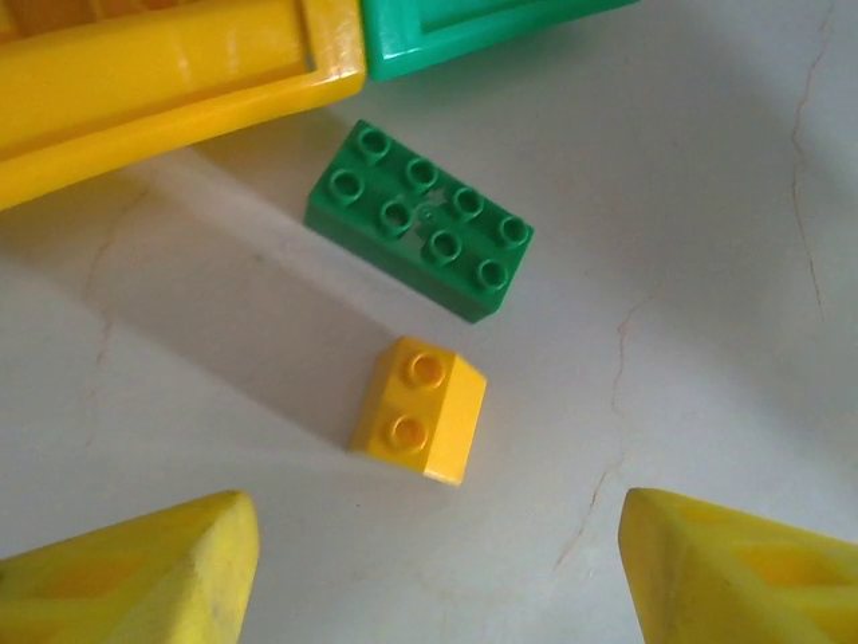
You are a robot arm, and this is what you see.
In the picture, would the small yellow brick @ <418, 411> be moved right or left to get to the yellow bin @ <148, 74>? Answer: left
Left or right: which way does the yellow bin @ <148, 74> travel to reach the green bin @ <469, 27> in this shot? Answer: right
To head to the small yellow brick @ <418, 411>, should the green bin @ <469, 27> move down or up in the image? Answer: down
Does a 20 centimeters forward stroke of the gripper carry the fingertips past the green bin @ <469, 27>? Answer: yes
